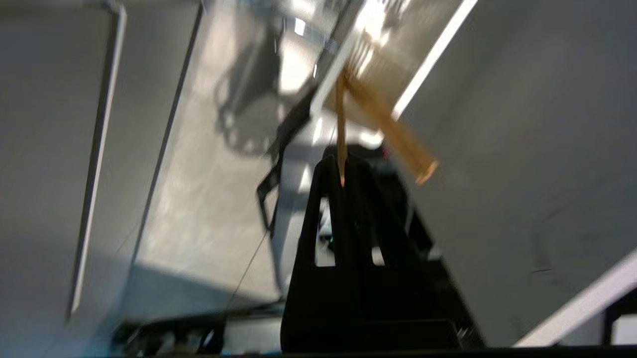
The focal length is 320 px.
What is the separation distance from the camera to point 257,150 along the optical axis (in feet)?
2.978

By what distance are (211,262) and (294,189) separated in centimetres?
54.8

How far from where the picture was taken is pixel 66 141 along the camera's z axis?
1.213ft

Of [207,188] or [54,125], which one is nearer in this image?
[54,125]

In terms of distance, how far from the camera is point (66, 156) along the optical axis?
38.2cm

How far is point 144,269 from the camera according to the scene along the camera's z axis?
106.8 centimetres

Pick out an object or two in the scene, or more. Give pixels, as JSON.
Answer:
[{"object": "chopsticks", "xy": [383, 124]}]

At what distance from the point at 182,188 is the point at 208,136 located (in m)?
0.184

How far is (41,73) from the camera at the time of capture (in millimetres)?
290

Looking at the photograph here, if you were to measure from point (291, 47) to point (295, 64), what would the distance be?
42mm

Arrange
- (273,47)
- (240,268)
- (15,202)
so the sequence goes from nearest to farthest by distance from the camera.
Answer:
(15,202) → (273,47) → (240,268)

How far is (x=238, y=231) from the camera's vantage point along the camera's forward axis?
101.5cm

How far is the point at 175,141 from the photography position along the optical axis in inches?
34.95

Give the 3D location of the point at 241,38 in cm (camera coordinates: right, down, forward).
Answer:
(-18.0, -35.0, 77.1)

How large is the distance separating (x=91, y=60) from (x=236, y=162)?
1.871 feet

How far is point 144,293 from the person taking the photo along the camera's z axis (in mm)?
1112

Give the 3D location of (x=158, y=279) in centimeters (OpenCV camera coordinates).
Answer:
(-53.6, 32.8, 108.8)

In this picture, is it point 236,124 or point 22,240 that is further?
point 236,124
